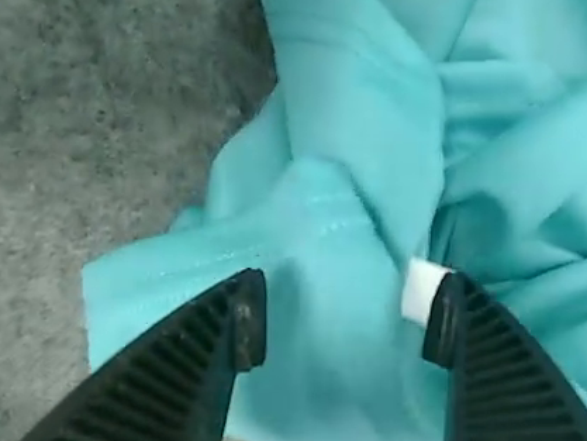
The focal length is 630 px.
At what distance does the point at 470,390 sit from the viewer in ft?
0.316

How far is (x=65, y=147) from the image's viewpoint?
0.177 metres

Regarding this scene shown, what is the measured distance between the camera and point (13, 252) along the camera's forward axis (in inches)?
7.25

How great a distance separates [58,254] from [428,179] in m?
0.108

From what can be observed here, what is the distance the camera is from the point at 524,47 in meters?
0.176

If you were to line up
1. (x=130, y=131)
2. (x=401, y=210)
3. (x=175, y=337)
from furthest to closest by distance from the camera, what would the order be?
(x=130, y=131), (x=401, y=210), (x=175, y=337)

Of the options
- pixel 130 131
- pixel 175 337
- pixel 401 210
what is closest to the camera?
pixel 175 337

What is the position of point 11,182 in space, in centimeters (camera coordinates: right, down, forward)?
(-7.7, -1.1, 17.8)

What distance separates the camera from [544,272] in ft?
0.550

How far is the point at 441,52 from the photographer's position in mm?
169

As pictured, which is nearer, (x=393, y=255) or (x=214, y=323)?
(x=214, y=323)

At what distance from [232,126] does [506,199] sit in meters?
0.077

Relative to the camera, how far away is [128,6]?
0.167 meters

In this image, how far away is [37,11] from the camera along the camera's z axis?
0.543 ft

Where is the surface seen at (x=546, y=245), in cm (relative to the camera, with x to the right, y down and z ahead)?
(6.8, 0.7, 16.8)

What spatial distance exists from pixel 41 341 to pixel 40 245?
0.030m

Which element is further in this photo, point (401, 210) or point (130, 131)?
point (130, 131)

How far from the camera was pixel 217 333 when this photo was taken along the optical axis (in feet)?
0.378

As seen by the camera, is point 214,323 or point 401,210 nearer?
point 214,323

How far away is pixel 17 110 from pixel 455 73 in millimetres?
118

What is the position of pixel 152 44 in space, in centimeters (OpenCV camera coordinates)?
(-3.8, -4.7, 17.0)

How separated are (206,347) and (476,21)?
11.9 centimetres
